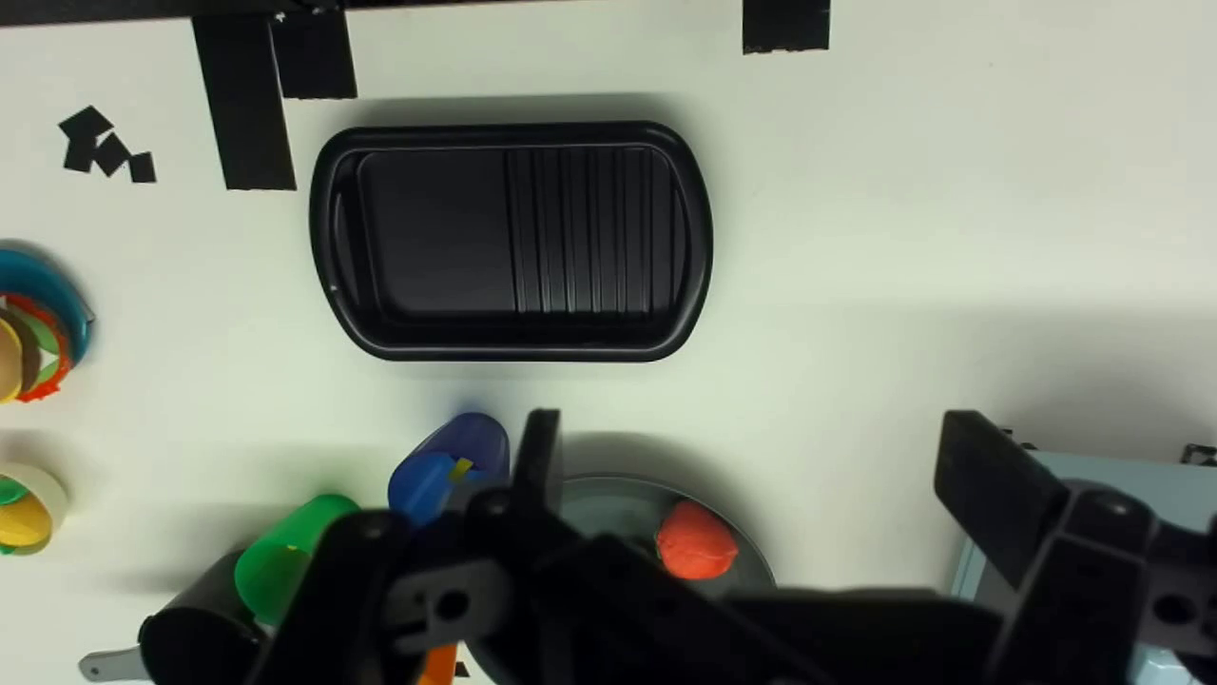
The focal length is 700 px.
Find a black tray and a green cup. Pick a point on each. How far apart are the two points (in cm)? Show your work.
Black tray: pixel (513, 236), depth ≈ 46.7 cm
Green cup: pixel (272, 564), depth ≈ 50.3 cm
Gap in the image plane ≈ 29.2 cm
Depth gap = 50.3 - 46.7 = 3.6 cm
Distance = √(gap in the image plane² + depth gap²) = √(29.2² + 3.6²) = 29.4 cm
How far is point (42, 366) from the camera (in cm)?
49.7
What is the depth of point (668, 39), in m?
0.42
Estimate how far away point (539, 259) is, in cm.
47.1
